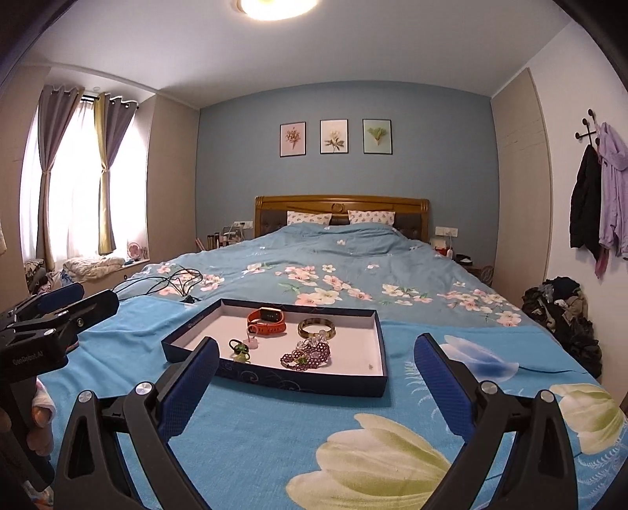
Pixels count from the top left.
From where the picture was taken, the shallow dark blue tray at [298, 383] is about 25.0 cm away.
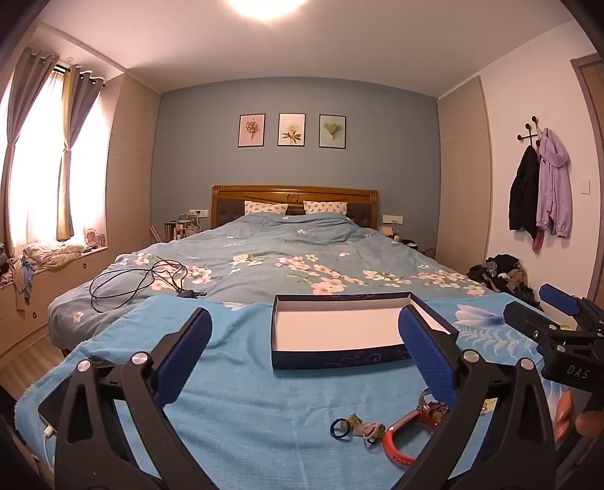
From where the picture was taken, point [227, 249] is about 117.4 cm away.
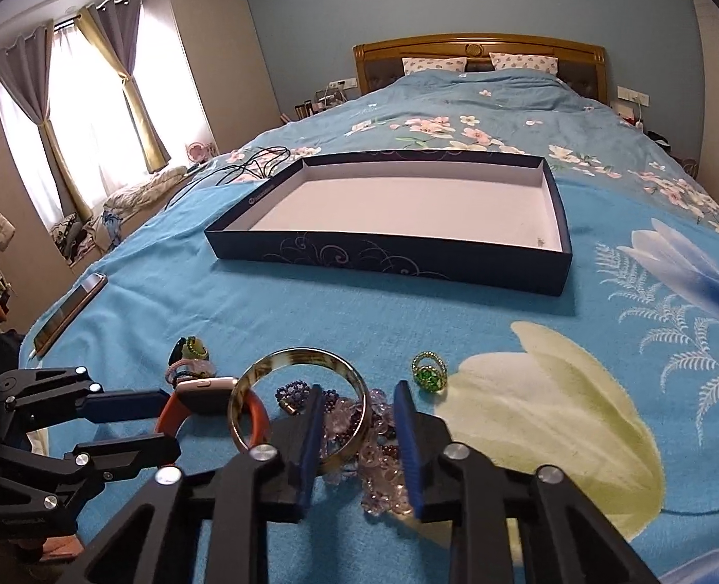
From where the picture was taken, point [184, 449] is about 13.7 cm away.
